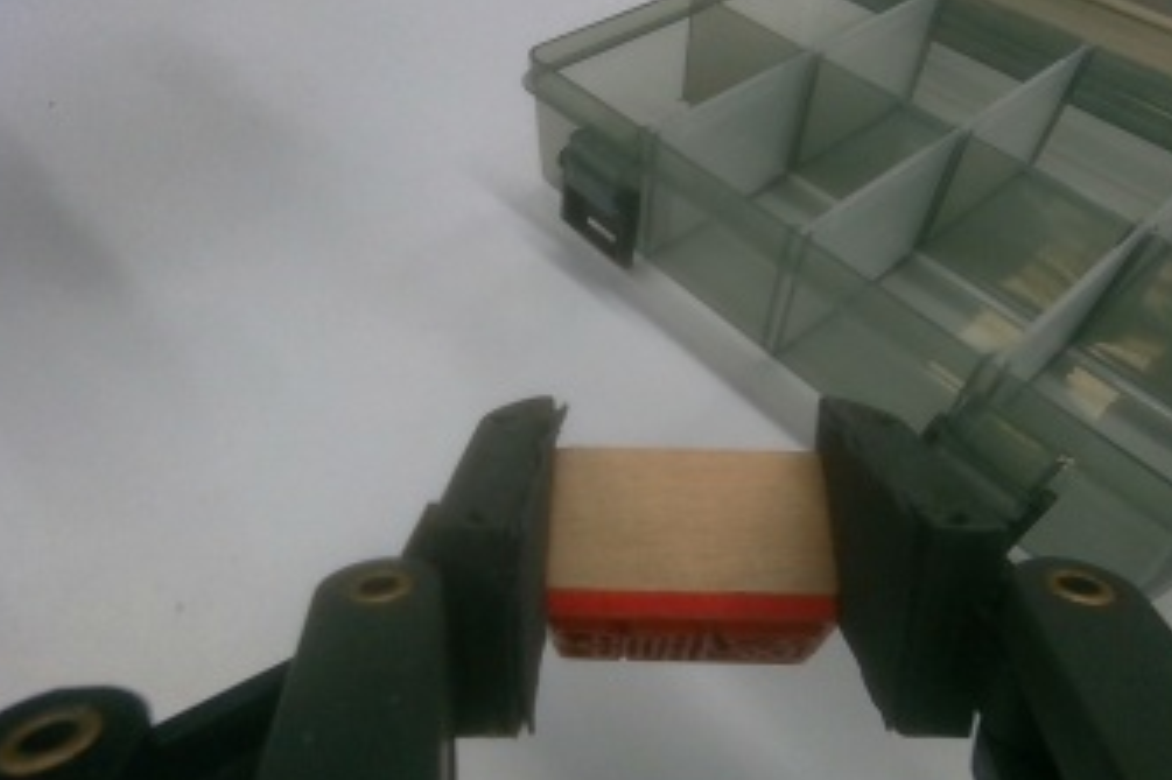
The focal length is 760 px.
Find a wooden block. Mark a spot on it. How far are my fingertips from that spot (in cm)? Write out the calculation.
Where the fingertips would meet: at (678, 451), depth ~ 11.2 cm
Wooden block: at (687, 557), depth ~ 8.1 cm
Forward = object depth - fingertip depth = 8.1 - 11.2 = -3.1 cm
Right of the fingertips ~ -0.1 cm
Down from the fingertips ~ 1.0 cm
Straight-line distance = sqrt(forward**2 + right**2 + down**2) = sqrt((-3.1)**2 + (-0.1)**2 + 1.0**2) = 3.3 cm
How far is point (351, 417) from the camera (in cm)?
18.8
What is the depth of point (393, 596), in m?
0.061
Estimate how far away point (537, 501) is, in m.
0.075
